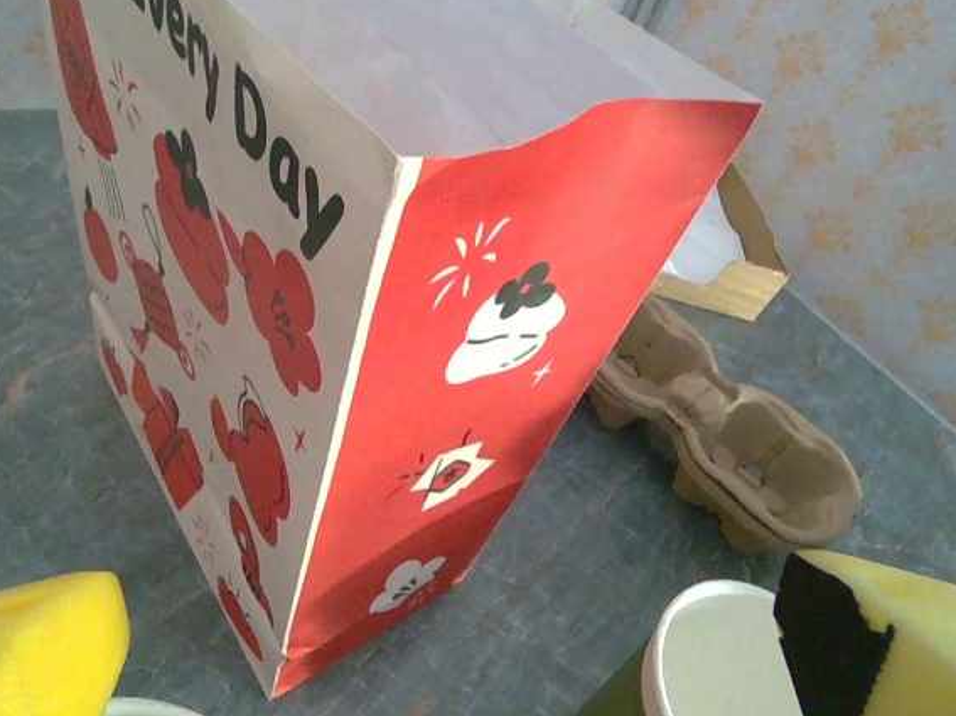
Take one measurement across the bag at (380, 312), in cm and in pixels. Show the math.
Physical span ≈ 22.7 cm
Opposite edges: (60, 108), (558, 426)
Span in pixels = √((558 − 60)² + (426 − 108)²) = 591 px
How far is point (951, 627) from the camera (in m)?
0.068
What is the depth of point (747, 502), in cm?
36.4
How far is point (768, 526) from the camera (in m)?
0.363
